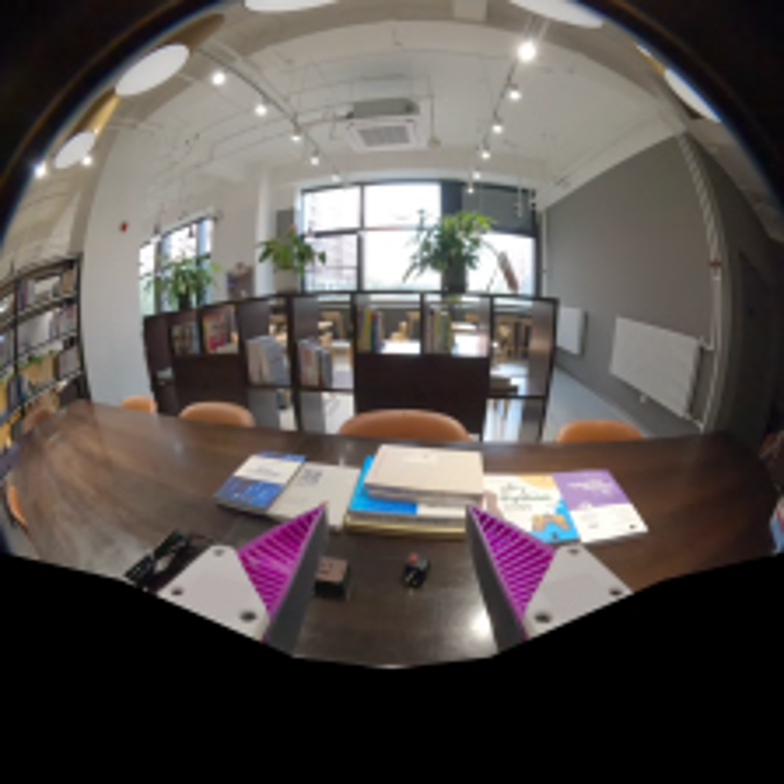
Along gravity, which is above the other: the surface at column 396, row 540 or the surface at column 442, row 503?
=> The surface at column 442, row 503
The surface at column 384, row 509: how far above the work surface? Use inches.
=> About 2.0 inches
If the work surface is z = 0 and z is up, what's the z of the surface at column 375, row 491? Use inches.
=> About 2.8 inches
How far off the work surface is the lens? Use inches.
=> About 17.7 inches
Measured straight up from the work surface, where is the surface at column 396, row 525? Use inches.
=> About 1.0 inches
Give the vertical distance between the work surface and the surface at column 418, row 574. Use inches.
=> About 0.9 inches
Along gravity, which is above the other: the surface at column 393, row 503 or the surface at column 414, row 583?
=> The surface at column 393, row 503
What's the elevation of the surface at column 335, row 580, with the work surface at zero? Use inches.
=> About 1.4 inches
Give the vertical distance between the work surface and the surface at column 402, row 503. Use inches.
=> About 2.1 inches
